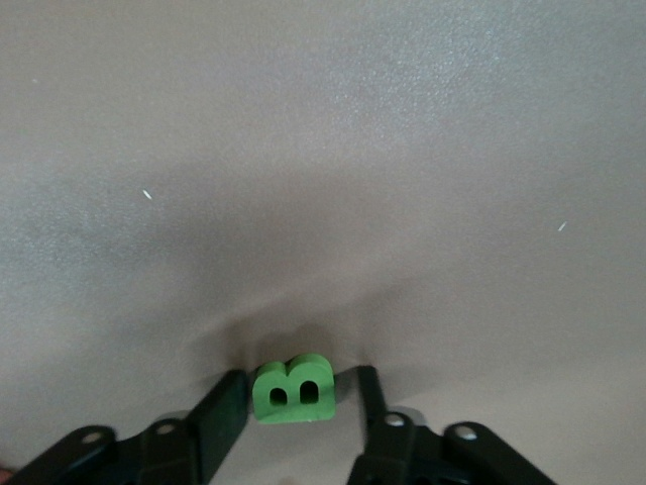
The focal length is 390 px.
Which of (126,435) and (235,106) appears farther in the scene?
(126,435)

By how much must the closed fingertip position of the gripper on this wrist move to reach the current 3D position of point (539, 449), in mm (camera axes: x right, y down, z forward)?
(102, 27, 1)

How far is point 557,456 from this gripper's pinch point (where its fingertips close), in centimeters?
11.5

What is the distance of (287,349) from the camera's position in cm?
14.9

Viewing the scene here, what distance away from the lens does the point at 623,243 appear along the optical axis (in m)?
0.146

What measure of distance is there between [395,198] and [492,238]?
0.130ft

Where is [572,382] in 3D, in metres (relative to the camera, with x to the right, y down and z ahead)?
(0.101, 0.057, 0.158)

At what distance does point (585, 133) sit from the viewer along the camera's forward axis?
0.136 metres

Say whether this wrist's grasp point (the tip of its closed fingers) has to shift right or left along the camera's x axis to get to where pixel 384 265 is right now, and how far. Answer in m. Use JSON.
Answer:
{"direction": "right", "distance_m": 0.032}

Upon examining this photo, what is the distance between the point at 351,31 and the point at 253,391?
5.02 inches

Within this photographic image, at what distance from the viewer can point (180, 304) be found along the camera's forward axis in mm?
143

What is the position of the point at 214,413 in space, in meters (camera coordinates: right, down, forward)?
(-0.035, 0.053, 0.122)

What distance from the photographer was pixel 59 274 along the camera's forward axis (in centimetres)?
13.8

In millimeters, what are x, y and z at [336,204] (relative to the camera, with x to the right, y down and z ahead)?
(4, -14, 138)

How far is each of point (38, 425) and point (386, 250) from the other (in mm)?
151

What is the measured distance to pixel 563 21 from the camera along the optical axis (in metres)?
0.128

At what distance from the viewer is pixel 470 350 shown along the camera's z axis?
0.153m

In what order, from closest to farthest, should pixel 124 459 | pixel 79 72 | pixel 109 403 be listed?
pixel 124 459 < pixel 79 72 < pixel 109 403

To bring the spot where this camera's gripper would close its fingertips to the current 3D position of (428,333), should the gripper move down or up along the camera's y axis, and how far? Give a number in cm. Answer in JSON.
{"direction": "up", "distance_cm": 2.5}

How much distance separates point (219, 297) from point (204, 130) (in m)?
0.059

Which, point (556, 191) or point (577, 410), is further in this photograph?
point (577, 410)

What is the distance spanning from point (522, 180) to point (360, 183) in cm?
5.8

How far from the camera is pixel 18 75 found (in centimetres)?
12.3

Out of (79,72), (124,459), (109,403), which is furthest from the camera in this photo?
(109,403)

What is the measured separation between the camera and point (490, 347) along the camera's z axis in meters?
0.153

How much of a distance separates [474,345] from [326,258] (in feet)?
0.224

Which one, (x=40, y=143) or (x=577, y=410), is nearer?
(x=40, y=143)
